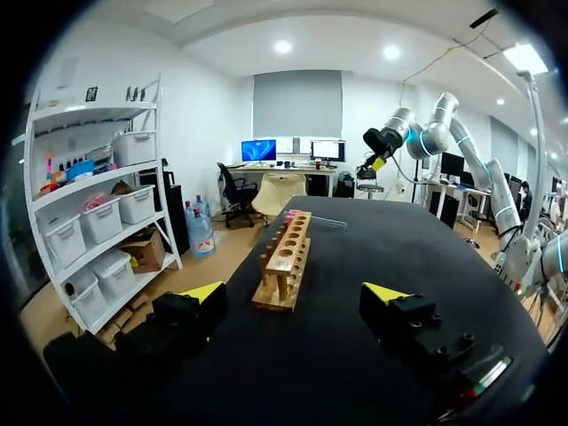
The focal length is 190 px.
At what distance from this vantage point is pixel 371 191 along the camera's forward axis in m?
2.219

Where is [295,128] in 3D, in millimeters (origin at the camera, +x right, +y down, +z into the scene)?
(39, -1438, 2800)

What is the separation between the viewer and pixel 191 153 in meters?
2.045

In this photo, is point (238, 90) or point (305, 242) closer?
point (305, 242)

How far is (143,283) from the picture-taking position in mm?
1012

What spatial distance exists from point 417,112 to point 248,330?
3551mm

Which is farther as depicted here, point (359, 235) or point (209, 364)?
point (359, 235)

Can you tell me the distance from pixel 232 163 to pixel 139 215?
2.190 metres

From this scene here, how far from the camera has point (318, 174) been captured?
7.743 ft

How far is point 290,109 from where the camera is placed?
2.691 m

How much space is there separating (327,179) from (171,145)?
205.1cm

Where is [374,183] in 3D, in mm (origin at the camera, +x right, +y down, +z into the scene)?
(1254, -513, 2631)

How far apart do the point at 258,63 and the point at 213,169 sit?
179.6cm

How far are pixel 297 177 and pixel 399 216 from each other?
1512mm

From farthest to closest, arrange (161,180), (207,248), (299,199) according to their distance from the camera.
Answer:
(207,248) > (161,180) > (299,199)

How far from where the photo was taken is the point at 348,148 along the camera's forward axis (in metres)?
2.771

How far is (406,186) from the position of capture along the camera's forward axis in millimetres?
2669

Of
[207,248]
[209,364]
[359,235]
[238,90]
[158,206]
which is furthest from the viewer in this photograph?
[238,90]

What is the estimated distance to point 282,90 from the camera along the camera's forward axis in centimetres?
258.4

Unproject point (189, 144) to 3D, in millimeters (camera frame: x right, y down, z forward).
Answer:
(-1304, -918, 1979)

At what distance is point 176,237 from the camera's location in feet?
5.316

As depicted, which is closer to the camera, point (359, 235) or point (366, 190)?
point (359, 235)

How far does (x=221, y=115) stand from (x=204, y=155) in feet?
2.360
